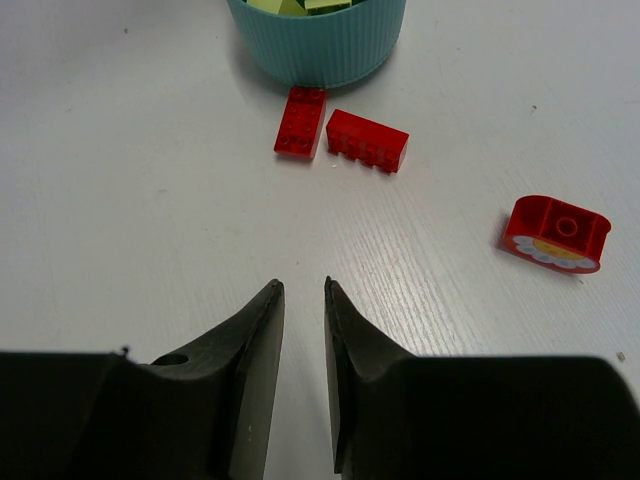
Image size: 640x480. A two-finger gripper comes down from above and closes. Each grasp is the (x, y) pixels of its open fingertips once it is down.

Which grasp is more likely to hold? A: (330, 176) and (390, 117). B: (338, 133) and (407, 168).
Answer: A

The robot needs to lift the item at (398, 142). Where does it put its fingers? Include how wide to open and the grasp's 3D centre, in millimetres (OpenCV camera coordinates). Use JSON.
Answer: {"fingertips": [[322, 136], [412, 160]], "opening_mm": 79, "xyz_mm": [38, -82, 329]}

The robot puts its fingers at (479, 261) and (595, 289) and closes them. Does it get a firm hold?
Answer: No

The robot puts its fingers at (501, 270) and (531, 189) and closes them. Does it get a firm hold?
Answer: Yes

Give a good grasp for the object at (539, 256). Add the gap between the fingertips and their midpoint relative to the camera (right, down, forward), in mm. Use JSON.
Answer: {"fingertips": [[490, 223], [609, 253]], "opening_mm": 84, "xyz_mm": [167, -6, 285]}

